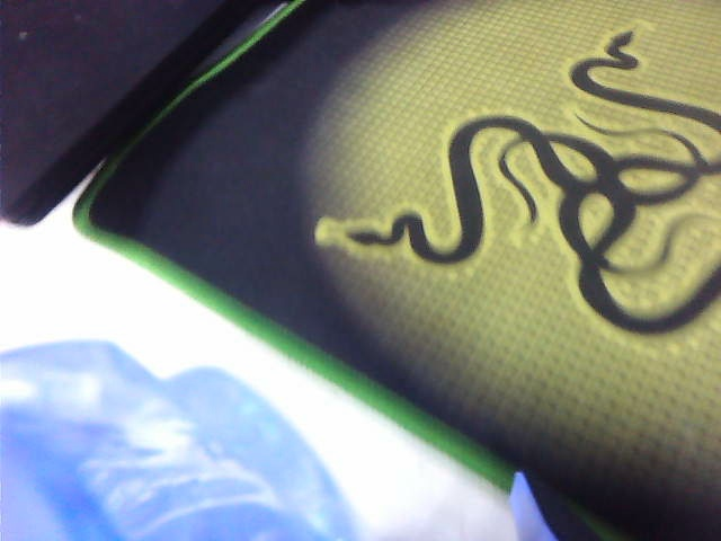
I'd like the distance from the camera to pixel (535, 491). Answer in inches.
3.5 in

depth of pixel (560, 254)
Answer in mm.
148 mm

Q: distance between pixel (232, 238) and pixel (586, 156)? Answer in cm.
11.7 cm

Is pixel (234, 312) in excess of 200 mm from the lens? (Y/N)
N

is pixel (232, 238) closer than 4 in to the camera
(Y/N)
N

